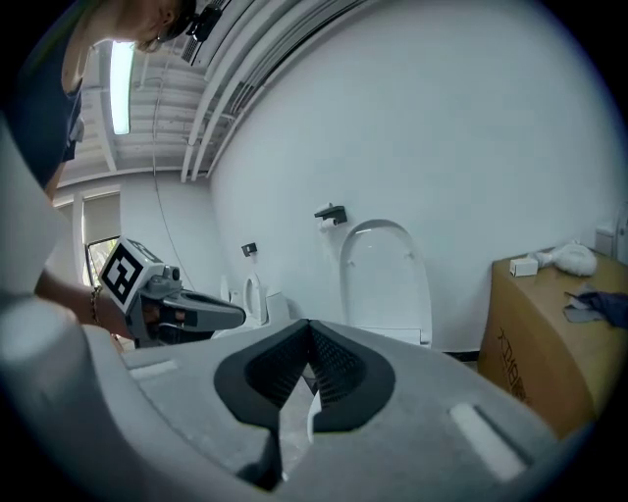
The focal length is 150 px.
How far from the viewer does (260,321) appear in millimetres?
1132

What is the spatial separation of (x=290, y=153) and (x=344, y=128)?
46.2 cm

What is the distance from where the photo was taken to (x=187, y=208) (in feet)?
6.738

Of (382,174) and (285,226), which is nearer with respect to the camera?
(382,174)

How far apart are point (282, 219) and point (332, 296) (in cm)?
75.7

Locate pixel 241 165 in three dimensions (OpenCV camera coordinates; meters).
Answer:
(-0.797, -0.971, 1.492)

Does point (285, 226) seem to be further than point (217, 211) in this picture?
No

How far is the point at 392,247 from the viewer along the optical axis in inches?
22.49

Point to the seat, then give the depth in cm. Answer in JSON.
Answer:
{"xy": [385, 279], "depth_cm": 59.4}

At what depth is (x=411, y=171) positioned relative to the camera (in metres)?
0.602

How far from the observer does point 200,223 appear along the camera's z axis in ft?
7.172

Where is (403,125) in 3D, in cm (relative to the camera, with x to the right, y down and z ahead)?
(46.9, -62.7, 55.2)

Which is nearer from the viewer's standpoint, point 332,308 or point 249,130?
point 332,308

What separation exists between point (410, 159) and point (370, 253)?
518 mm

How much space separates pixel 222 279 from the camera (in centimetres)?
179.2

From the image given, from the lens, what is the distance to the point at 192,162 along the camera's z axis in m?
1.774

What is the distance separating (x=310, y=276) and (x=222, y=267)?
6.311ft

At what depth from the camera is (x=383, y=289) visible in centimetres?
59.9
